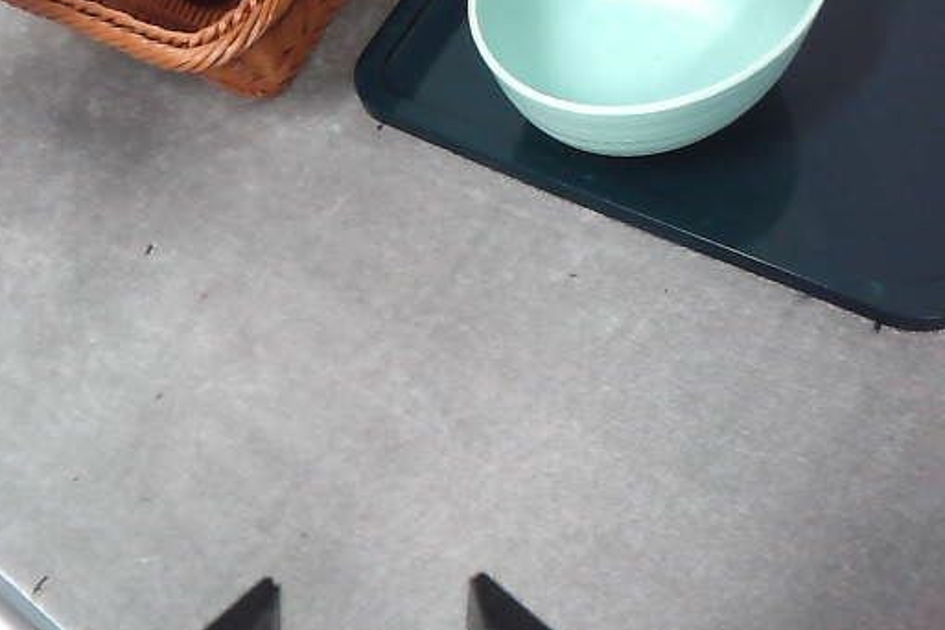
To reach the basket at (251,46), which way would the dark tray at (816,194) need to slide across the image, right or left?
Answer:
left
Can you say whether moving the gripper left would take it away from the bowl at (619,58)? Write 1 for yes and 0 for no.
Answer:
1
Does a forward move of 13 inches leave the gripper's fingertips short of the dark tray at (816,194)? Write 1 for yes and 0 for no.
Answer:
0
